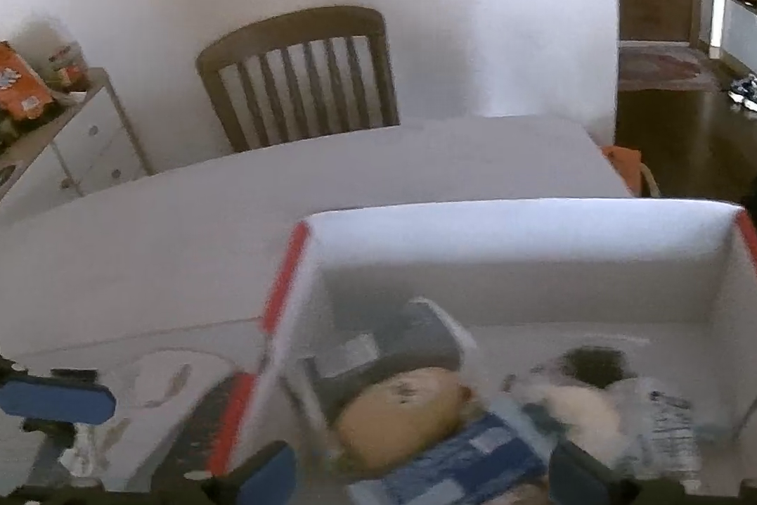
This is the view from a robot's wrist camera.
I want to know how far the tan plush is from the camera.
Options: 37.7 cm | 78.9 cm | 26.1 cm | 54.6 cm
26.1 cm
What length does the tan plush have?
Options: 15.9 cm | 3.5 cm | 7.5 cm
7.5 cm
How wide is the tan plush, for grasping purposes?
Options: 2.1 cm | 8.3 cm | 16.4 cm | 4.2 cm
4.2 cm
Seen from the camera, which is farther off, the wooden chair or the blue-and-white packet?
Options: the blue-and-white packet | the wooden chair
the wooden chair
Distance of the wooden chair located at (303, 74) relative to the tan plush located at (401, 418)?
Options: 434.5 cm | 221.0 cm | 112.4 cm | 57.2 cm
112.4 cm
